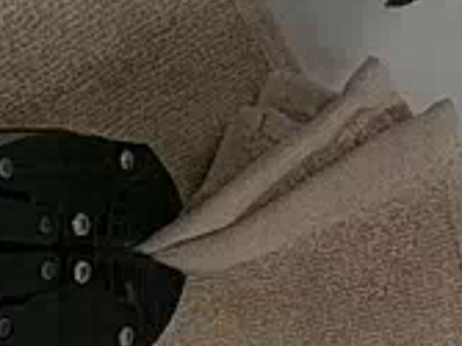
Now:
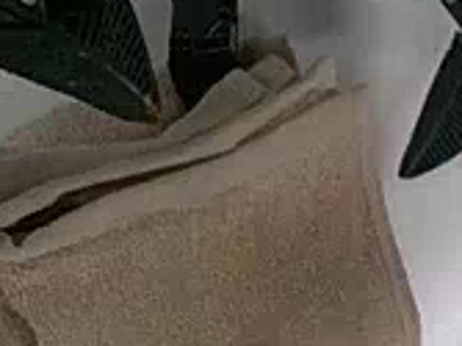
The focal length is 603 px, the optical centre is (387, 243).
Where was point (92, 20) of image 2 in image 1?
moved
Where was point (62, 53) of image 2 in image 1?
moved
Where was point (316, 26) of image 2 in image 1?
out of view
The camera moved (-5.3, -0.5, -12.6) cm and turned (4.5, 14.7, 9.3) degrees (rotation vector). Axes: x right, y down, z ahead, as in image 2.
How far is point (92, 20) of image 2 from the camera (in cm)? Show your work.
Match in image 1: it moved, so can't triangulate
Depth by eye ≈ 14.3 cm
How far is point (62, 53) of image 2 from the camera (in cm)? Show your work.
Match in image 1: it moved, so can't triangulate
Depth by eye ≈ 14.4 cm
